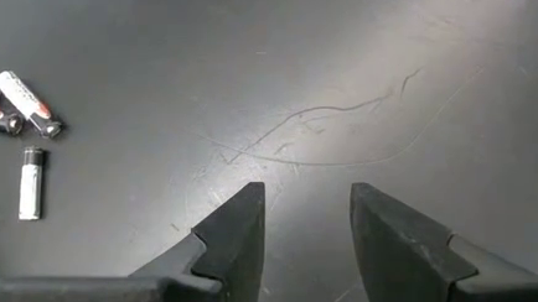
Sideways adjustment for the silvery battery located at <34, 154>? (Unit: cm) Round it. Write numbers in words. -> sixteen centimetres to the left
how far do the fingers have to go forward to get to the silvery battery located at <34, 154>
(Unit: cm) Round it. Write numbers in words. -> fourteen centimetres
